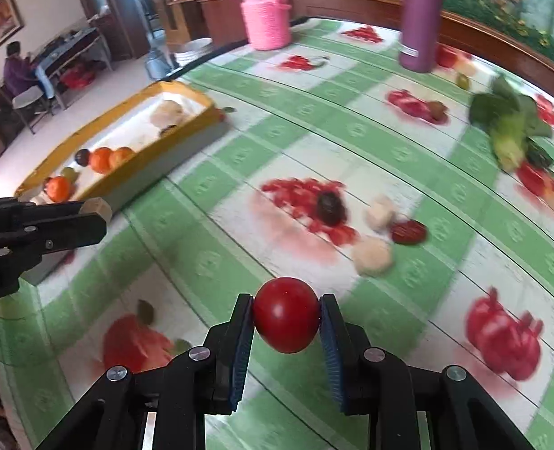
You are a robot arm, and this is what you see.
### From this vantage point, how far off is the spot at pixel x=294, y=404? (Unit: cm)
14.8 centimetres.

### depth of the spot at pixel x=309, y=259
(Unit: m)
0.203 metres.

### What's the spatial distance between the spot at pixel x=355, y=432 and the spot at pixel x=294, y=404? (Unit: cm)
4.4 centimetres.

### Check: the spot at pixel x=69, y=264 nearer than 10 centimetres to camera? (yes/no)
No.

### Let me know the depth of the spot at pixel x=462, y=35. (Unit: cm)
69.4 centimetres.

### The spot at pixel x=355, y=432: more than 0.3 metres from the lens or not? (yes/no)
No.

